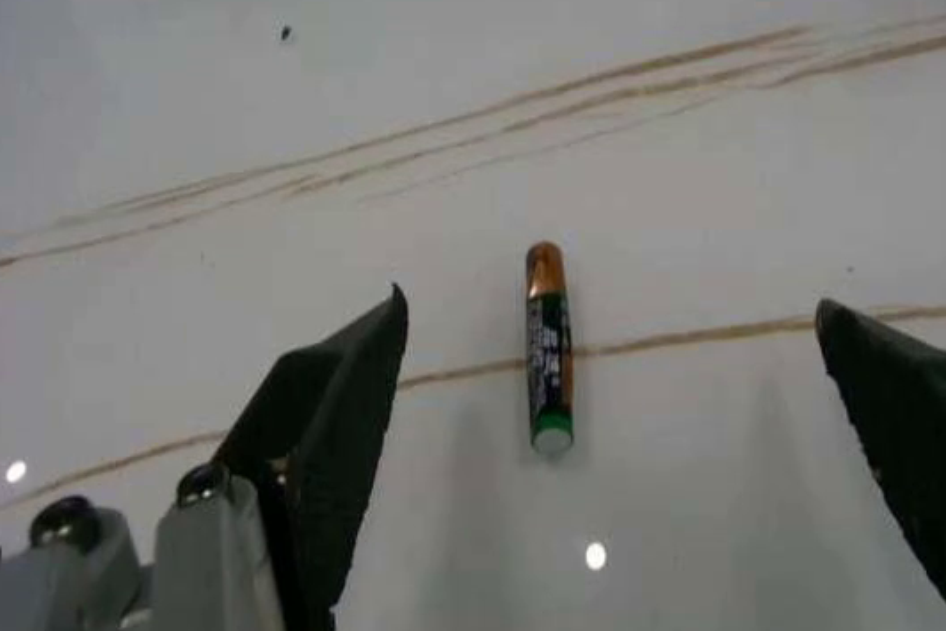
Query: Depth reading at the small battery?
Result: 13.7 cm.
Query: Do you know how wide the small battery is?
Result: 1.1 cm.
